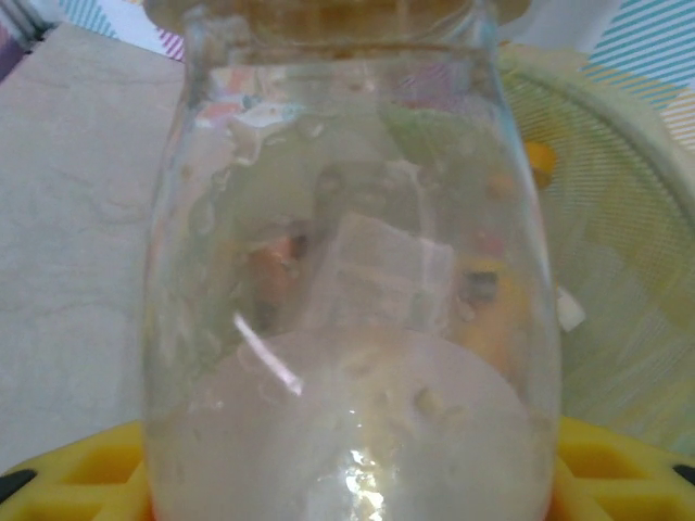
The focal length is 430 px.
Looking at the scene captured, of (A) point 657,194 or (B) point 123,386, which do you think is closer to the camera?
(A) point 657,194

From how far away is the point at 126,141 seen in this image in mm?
569

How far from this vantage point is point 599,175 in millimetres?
251

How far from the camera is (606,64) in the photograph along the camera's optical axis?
0.386 metres

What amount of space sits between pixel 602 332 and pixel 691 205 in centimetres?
8.7

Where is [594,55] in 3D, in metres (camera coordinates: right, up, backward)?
(0.229, 0.187, -0.383)

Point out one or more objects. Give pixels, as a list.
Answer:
- clear plastic bottle (348, 271)

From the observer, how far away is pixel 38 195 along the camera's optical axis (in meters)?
0.540

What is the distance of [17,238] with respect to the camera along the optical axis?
51.7 centimetres

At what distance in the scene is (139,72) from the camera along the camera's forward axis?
615mm

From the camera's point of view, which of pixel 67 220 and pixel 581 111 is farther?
pixel 67 220

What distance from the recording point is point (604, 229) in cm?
26.4

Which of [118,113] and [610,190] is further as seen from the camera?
[118,113]

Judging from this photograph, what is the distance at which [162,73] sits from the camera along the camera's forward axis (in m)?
0.613

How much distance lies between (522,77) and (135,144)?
0.503m

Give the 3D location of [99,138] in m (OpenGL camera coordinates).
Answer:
(-0.329, 0.167, -0.572)

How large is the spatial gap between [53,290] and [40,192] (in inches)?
5.57

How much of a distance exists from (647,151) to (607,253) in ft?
0.223
